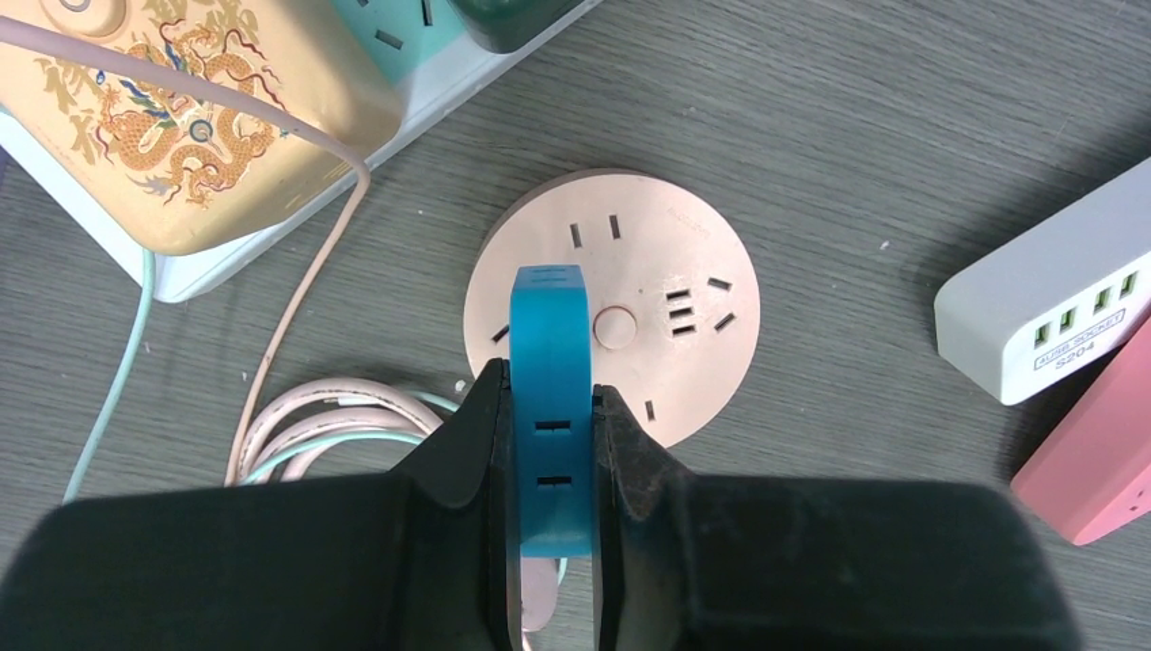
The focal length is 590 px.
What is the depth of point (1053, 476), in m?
0.237
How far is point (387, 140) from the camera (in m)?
0.161
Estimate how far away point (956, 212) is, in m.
0.225
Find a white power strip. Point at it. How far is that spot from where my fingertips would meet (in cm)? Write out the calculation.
Where the fingertips would meet: pixel (562, 399), depth ~ 14.9 cm
White power strip: pixel (1044, 305), depth ~ 19.0 cm
Forward = object depth - fingertip depth = 19.0 - 14.9 = 4.1 cm
Right of the fingertips ~ 15.7 cm
Down from the fingertips ~ -2.5 cm
Straight-line distance = sqrt(forward**2 + right**2 + down**2) = sqrt(4.1**2 + 15.7**2 + (-2.5)**2) = 16.4 cm
